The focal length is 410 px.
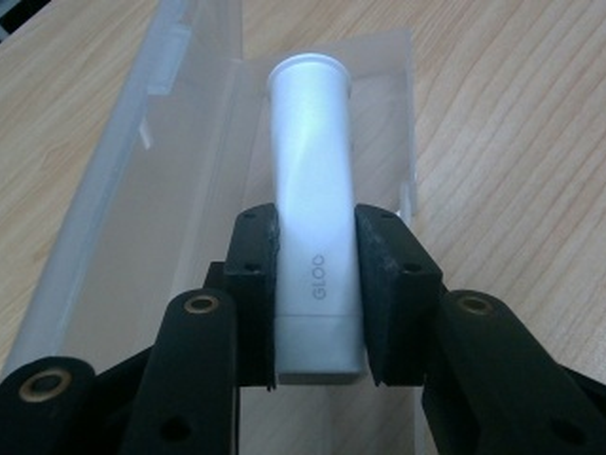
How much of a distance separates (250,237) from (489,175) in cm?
9.4

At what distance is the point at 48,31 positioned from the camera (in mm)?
308

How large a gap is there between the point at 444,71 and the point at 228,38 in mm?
88

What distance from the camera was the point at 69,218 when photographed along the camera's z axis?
63mm

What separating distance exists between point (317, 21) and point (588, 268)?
16.6cm

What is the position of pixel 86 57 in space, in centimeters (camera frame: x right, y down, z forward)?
(-14.7, -11.5, 26.8)

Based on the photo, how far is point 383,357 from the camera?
0.261 ft

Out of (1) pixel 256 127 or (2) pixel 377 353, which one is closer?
(2) pixel 377 353

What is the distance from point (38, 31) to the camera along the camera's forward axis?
31.3cm

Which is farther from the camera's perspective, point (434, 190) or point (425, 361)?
point (434, 190)

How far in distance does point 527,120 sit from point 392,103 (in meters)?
0.049

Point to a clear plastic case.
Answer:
(161, 190)

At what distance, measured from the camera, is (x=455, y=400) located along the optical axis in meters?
0.063

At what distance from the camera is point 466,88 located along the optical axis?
0.164 meters

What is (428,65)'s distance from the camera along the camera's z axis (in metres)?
0.176

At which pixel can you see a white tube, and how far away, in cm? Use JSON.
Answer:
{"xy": [311, 181], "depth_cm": 10.1}

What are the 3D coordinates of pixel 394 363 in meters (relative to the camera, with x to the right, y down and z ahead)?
(0.017, 0.026, 0.079)

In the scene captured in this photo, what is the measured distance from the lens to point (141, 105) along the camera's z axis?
0.243ft

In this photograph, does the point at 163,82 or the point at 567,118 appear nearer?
the point at 163,82
